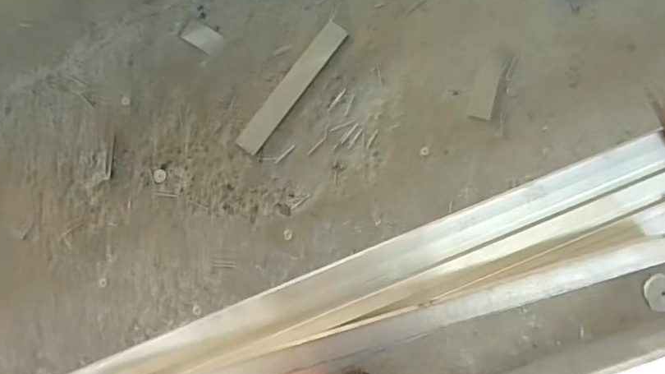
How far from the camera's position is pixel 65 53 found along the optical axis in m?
1.15

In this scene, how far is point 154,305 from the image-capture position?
102.6 cm

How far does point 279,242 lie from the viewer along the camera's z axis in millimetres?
1026

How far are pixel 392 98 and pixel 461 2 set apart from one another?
0.27 meters

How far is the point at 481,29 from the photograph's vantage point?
1071mm

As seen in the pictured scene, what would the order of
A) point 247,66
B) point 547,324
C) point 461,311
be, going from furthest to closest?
point 247,66, point 547,324, point 461,311

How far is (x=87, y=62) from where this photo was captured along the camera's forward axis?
1.14 metres

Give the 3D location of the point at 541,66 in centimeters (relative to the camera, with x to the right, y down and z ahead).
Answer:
(43.6, -25.0, 103.7)

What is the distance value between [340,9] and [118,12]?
50.7 centimetres

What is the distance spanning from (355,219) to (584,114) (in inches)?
20.04

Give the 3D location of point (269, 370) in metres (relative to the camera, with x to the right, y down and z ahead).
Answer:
(-0.064, 0.186, 0.507)

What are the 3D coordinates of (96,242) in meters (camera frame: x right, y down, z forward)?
(-0.496, 0.116, 1.059)

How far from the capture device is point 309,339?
51.2cm

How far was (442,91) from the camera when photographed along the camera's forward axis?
3.476 ft

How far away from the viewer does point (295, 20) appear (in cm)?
110.0

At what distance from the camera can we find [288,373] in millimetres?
509

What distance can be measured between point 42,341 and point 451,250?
0.90 metres

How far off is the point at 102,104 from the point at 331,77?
0.51 m

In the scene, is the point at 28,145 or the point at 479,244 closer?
the point at 479,244

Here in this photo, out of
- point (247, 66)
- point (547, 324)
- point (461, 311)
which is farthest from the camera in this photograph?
point (247, 66)

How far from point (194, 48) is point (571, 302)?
3.109 feet

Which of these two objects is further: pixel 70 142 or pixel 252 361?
pixel 70 142

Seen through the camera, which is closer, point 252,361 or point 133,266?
point 252,361
